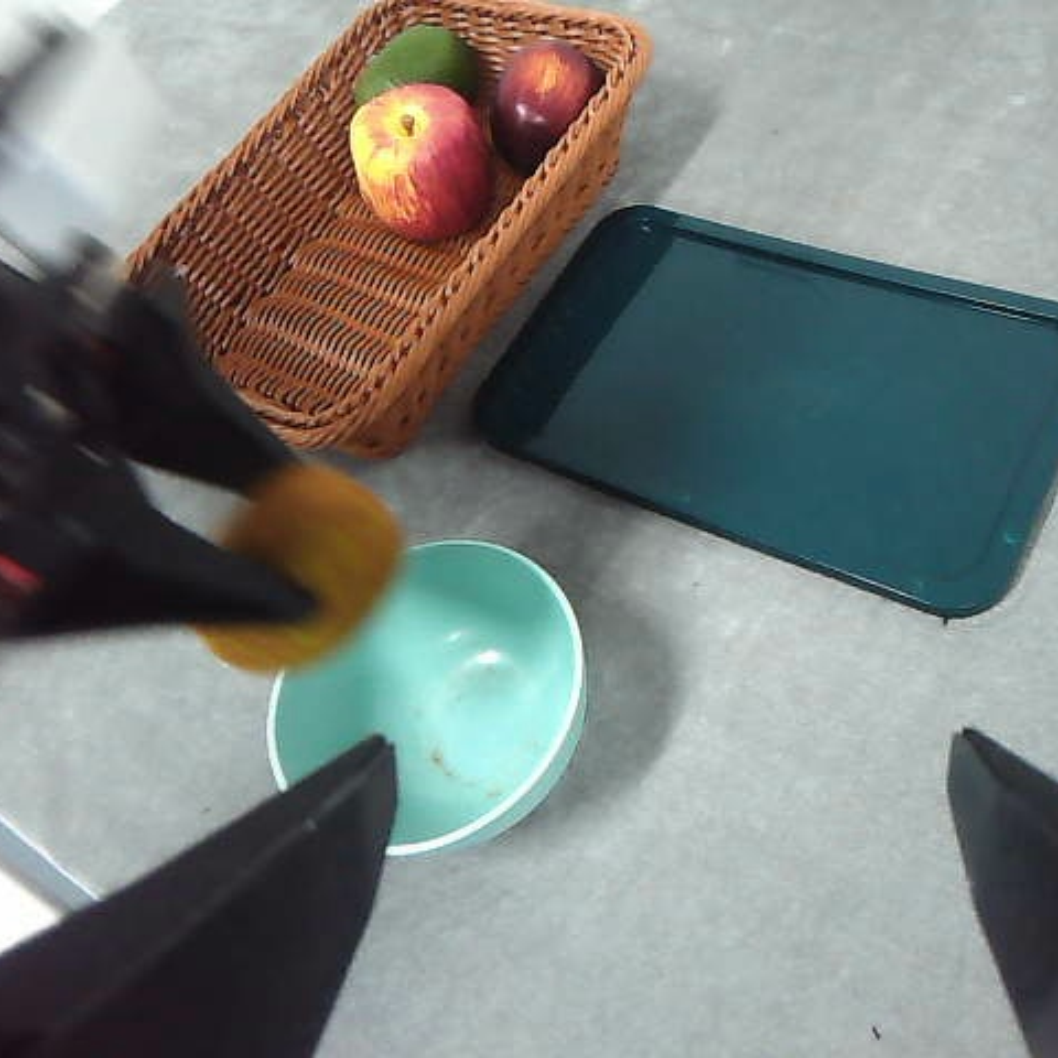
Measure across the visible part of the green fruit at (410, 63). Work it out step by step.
Real size ≈ 6.1 cm
Opposite edges: (367, 65), (477, 61)
Apparent size = √((477 − 367)² + (65 − 61)²) = 110 px
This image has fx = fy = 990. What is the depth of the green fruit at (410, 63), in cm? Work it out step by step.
Distance from the camera = focal length × real size ÷ apparent size = 990 × 6.1 ÷ 110 = 54.9 cm
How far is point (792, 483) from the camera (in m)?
0.43
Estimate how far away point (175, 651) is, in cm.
46.0
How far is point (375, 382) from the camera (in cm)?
43.2
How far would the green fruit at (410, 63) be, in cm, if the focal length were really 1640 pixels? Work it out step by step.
Distance from the camera = focal length × real size ÷ apparent size = 1640 × 6.1 ÷ 110 = 90.9 cm
